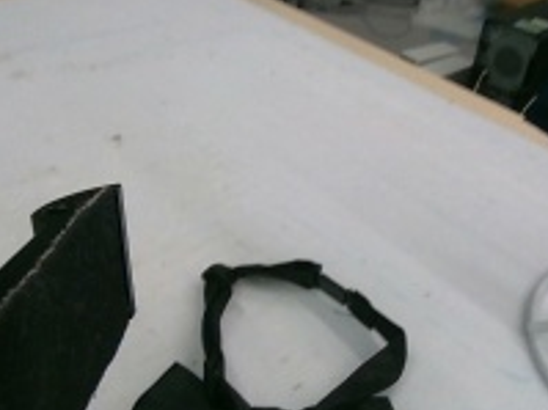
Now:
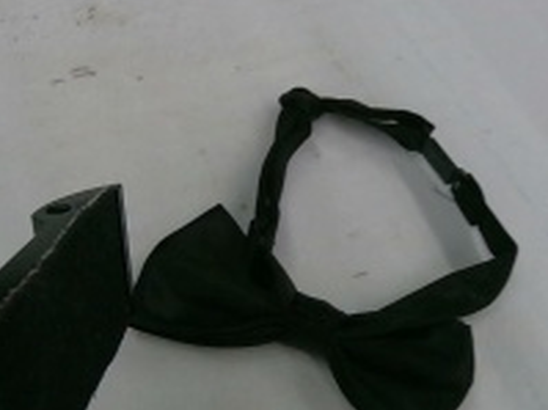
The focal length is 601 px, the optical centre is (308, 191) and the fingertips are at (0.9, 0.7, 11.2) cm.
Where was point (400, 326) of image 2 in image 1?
[335, 405]
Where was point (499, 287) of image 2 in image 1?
[401, 365]
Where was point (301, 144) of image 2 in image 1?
[227, 304]
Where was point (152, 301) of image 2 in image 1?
out of view
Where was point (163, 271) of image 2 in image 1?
out of view
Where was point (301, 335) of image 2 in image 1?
out of view
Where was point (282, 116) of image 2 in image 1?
[207, 288]
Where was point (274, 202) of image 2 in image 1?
[217, 346]
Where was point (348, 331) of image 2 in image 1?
out of view
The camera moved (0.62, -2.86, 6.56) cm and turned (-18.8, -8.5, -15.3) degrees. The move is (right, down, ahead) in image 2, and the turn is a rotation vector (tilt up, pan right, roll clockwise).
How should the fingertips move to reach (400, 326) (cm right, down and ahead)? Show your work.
Same point in image 1: (335, 405)
Lens distortion: small
Corrected for the turn = (335, 405) rotated by (18.8, 8.5, 15.3) degrees = (391, 214)
Disparity in y = 214 - 326 = -112 px
Pixels from centre = 214 - 191 = 23 px
Depth = (focal length * move down - pixels from centre * move ahead) / disparity = (601 * (-2.86) - 23 * 6.56) / (-112) = (-1718.86 - 150.88) / (-112) = -1869.74 / (-112) = 16.7 cm
Right of the camera = (x - centre x) * depth / focal length = (400 - 308) * 16.7 / 601 = 2.6 cm
Down from the camera = (y - centre y) * depth / focal length = (326 - 191) * 16.7 / 601 = 3.8 cm
Offset = (right, down, depth) - fingertips = (2.6, 3.8, 16.7) - (0.9, 0.7, 11.2) = (1.7, 3.1, 5.5) cm
Is that point where the fingertips would close? no
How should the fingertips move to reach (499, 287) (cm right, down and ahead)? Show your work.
Same point in image 1: (401, 365)
Lens distortion: small
Corrected for the turn = (401, 365) rotated by (18.8, 8.5, 15.3) degrees = (465, 197)
Disparity in y = 197 - 287 = -90 px
Pixels from centre = 197 - 191 = 6 px
Depth = (focal length * move down - pixels from centre * move ahead) / disparity = (601 * (-2.86) - 6 * 6.56) / (-90) = (-1718.86 - 39.36) / (-90) = -1758.22 / (-90) = 19.5 cm
Right of the camera = (x - centre x) * depth / focal length = (499 - 308) * 19.5 / 601 = 6.2 cm
Down from the camera = (y - centre y) * depth / focal length = (287 - 191) * 19.5 / 601 = 3.1 cm
Offset = (right, down, depth) - fingertips = (6.2, 3.1, 19.5) - (0.9, 0.7, 11.2) = (5.3, 2.4, 8.3) cm
Is that point where the fingertips would close? no
